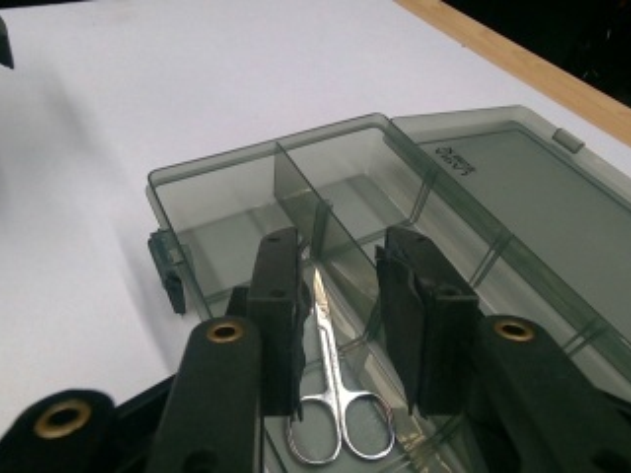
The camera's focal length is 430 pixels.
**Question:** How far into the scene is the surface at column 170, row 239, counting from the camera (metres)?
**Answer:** approx. 0.169 m

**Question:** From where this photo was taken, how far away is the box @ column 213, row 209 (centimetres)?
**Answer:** approx. 22.2 cm

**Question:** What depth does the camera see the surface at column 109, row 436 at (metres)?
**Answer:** approx. 0.055 m

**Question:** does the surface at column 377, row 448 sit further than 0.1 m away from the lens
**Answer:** yes

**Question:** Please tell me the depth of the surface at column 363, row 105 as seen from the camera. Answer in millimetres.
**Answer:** approx. 319 mm

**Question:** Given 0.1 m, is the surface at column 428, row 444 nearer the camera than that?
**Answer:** no

